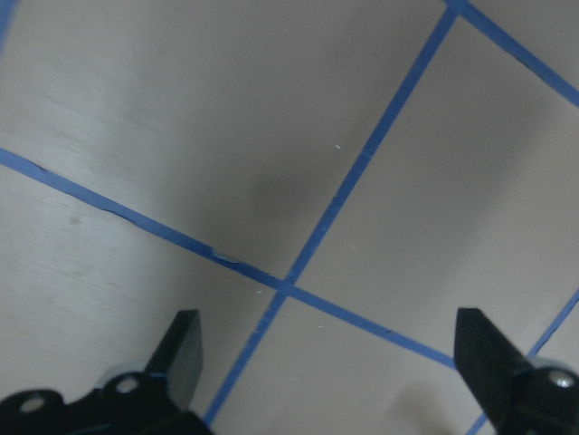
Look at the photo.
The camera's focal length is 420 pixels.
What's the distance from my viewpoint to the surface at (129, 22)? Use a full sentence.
From where the picture was taken, the surface at (129, 22) is about 0.262 m away.
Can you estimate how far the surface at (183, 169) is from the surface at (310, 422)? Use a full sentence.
A straight line from the surface at (310, 422) to the surface at (183, 169) would be 0.250 m long.
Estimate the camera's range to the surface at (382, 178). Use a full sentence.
Measured from the camera, the surface at (382, 178) is 0.316 m away.
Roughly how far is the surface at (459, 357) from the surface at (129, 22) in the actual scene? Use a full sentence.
The real-world distance between the surface at (459, 357) and the surface at (129, 22) is approximately 0.259 m.
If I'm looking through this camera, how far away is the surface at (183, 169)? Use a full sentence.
The scene depth at the surface at (183, 169) is 0.295 m.
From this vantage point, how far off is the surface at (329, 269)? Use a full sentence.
In camera coordinates, the surface at (329, 269) has a depth of 0.334 m.
